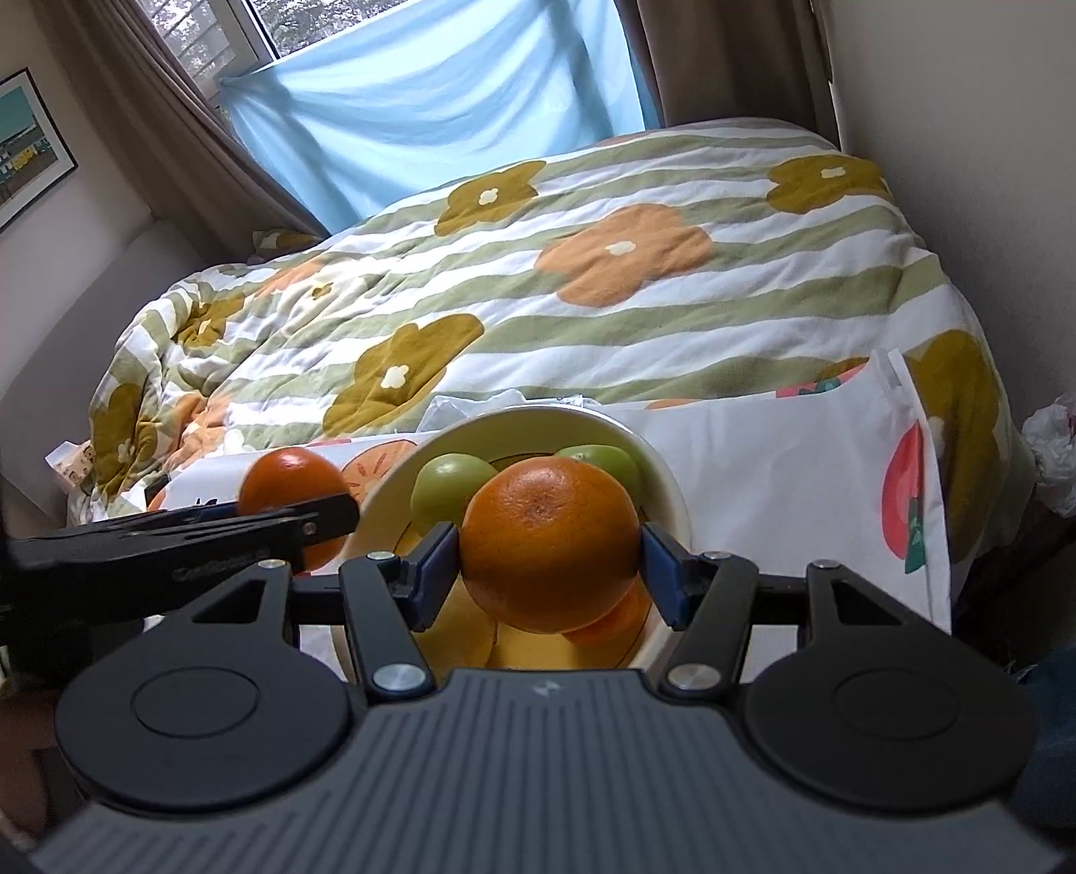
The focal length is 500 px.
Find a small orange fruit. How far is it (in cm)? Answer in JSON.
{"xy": [551, 532], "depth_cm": 12.0}
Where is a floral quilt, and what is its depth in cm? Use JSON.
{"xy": [715, 259], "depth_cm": 69.4}
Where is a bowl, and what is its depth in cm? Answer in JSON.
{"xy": [536, 429], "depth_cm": 30.5}
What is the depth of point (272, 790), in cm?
3.4
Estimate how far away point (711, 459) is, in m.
0.279
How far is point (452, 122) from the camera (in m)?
1.352
